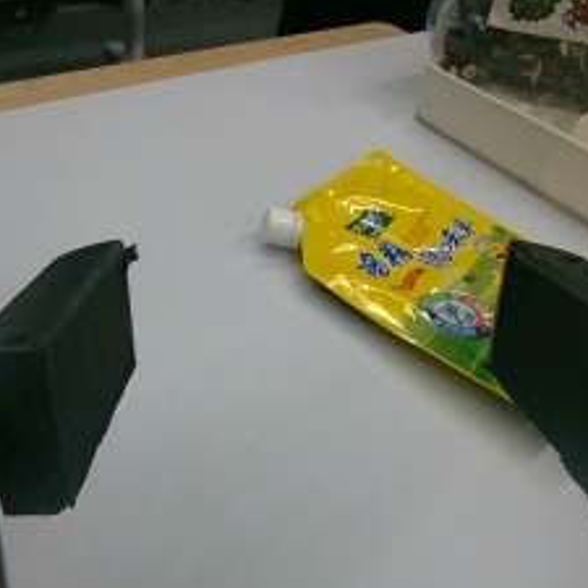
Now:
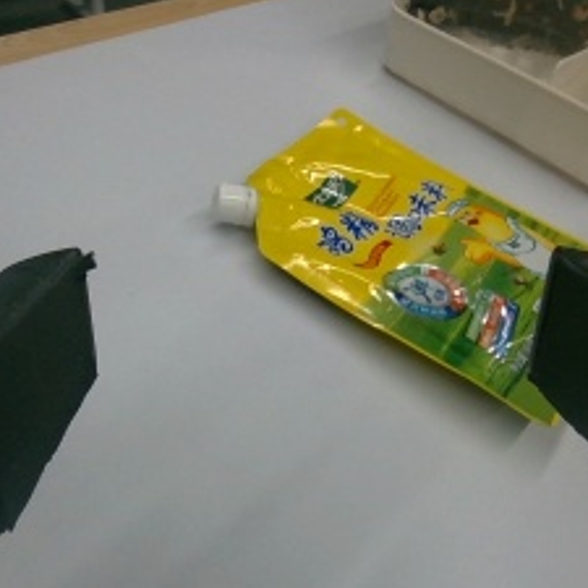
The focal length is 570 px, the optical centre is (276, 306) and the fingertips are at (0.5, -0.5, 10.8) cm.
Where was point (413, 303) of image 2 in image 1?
[445, 323]
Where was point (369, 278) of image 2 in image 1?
[406, 299]
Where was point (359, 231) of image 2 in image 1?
[394, 258]
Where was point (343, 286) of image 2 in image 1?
[381, 304]
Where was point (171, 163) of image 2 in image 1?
[222, 189]
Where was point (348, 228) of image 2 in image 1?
[385, 255]
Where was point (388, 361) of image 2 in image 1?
[422, 375]
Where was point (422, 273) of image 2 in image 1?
[453, 297]
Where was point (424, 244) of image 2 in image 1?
[455, 273]
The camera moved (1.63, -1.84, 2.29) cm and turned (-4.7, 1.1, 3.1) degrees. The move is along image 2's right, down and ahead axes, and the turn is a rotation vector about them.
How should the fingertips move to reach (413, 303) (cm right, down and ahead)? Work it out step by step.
Same point in image 1: (445, 323)
Lens distortion: small
Corrected for the turn = (445, 323) rotated by (4.7, -1.1, -3.1) degrees = (433, 267)
Shift in y = 267 − 303 = -36 px
Pixels from centre = 267 − 306 = -39 px
Depth = (focal length × move down − pixels from centre × move ahead) / shift = (570 × (-1.84) − (-39) × 2.29) / (-36) = (-1048.8 − (-89.31)) / (-36) = -959.49 / (-36) = 26.7 cm
Right of the camera = (x − centre x) × depth / focal length = (413 − 276) × 26.7 / 570 = 6.4 cm
Down from the camera = (y − centre y) × depth / focal length = (303 − 306) × 26.7 / 570 = -0.1 cm
Offset = (right, down, depth) − fingertips = (6.4, -0.1, 26.7) − (0.5, -0.5, 10.8) = (5.9, 0.4, 15.9) cm
If I closed now, would that point be between the fingertips? no
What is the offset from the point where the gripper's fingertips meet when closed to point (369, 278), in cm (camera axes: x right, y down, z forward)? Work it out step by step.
Same point in image 1: (406, 299)
Lens distortion: small
Corrected for the turn = (406, 299) rotated by (4.7, -1.1, -3.1) degrees = (393, 245)
Shift in y = 245 − 278 = -33 px
Pixels from centre = 245 − 306 = -61 px
Depth = (focal length × move down − pixels from centre × move ahead) / shift = (570 × (-1.84) − (-61) × 2.29) / (-33) = (-1048.8 − (-139.69)) / (-33) = -909.11 / (-33) = 27.5 cm
Right of the camera = (x − centre x) × depth / focal length = (369 − 276) × 27.5 / 570 = 4.5 cm
Down from the camera = (y − centre y) × depth / focal length = (278 − 306) × 27.5 / 570 = -1.4 cm
Offset = (right, down, depth) − fingertips = (4.5, -1.4, 27.5) − (0.5, -0.5, 10.8) = (4.0, -0.9, 16.7) cm
If I closed now, would that point be between the fingertips? no
